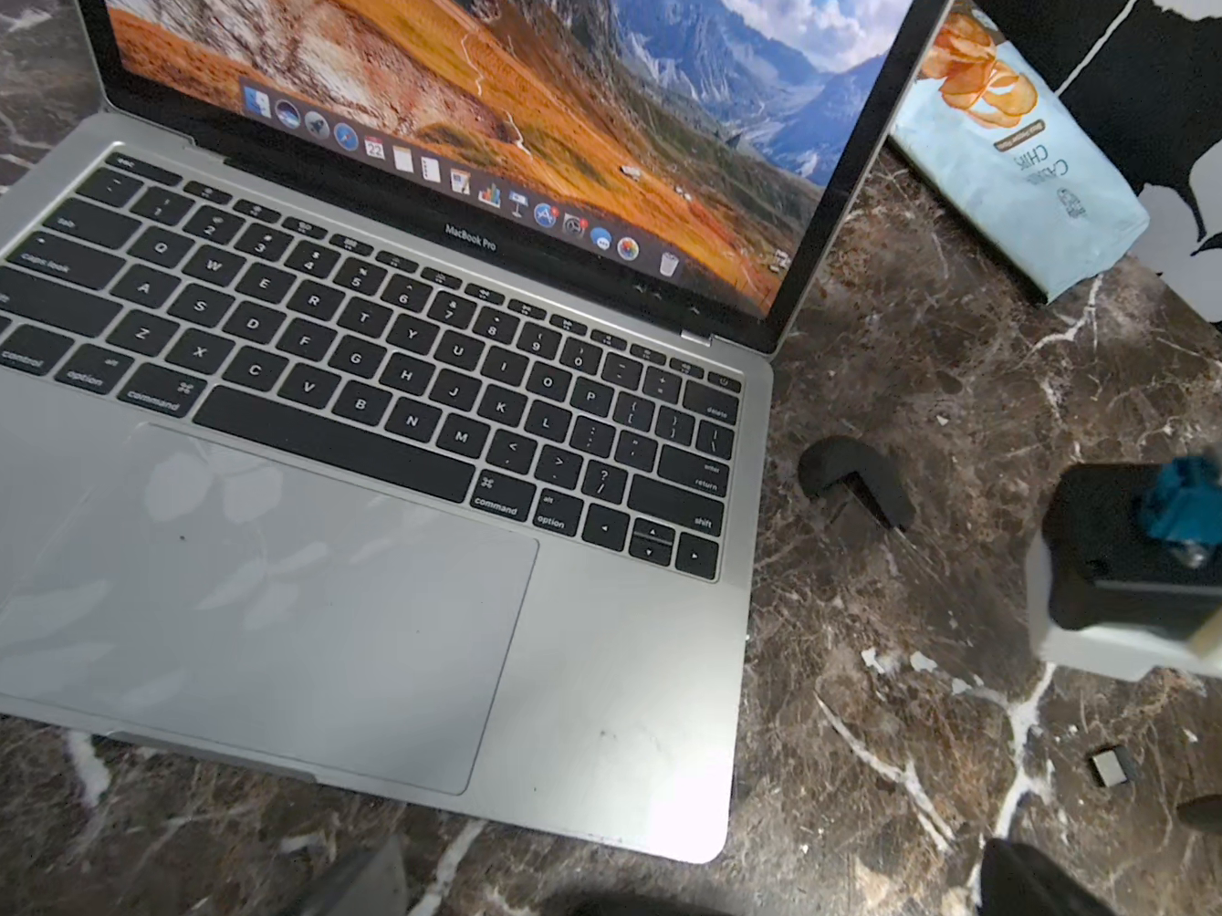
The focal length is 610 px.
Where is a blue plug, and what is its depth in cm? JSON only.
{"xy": [1195, 499], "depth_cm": 11.4}
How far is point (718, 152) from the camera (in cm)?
24.4
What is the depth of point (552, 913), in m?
0.19
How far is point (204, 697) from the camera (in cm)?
17.8
